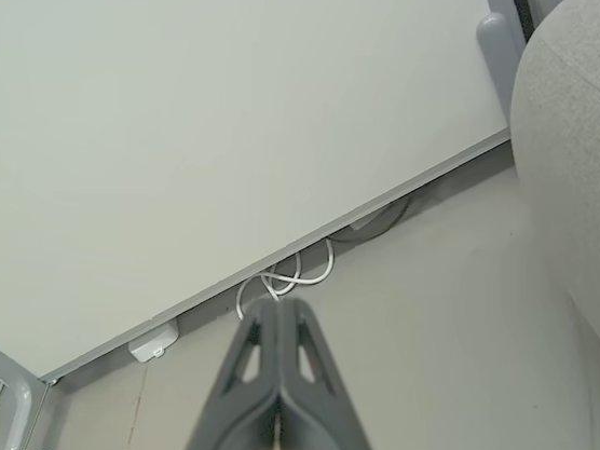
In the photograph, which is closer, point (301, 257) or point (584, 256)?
point (584, 256)

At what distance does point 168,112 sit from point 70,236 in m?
0.258

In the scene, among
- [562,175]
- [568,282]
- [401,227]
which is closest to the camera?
[562,175]

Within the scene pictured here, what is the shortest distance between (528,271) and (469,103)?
0.812ft

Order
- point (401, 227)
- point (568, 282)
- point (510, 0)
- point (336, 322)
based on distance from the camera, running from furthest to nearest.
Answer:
point (401, 227), point (336, 322), point (510, 0), point (568, 282)

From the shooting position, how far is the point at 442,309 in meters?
0.707

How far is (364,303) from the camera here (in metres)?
0.786

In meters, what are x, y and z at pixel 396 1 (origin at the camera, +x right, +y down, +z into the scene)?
(0.116, -0.271, 0.677)

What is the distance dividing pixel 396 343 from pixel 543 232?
0.933 ft

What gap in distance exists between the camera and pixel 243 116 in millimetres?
731

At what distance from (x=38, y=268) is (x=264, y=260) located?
363 mm

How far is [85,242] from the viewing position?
0.805m

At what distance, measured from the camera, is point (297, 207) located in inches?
32.17

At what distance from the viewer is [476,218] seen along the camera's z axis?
0.799 m

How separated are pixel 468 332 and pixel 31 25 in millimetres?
651

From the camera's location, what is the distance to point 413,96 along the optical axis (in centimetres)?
74.6

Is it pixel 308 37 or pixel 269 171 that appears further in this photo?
pixel 269 171

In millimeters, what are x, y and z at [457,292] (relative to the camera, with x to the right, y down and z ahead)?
(212, 93, 714)

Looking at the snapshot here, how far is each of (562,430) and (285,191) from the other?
1.575 ft

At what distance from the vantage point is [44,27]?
643 millimetres

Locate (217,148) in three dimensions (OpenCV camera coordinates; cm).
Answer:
(-11.8, -10.6, 74.9)

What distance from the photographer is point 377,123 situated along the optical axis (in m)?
0.760

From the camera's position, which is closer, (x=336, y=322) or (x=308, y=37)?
(x=308, y=37)
